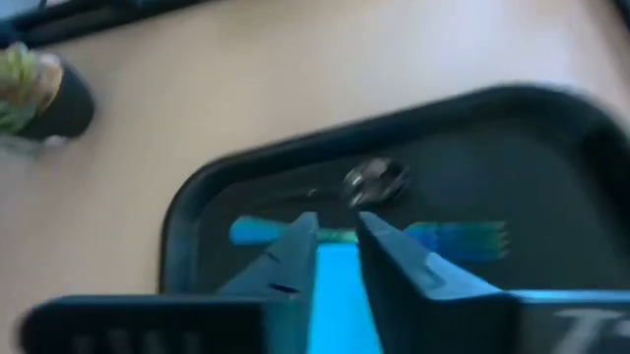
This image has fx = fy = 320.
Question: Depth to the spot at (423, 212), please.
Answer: About 26.2 cm

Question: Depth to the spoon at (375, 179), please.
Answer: About 27.2 cm

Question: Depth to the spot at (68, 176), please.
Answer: About 37.7 cm

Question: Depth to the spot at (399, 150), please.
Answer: About 28.7 cm

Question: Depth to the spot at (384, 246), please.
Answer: About 7.7 cm

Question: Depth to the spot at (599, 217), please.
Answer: About 23.3 cm

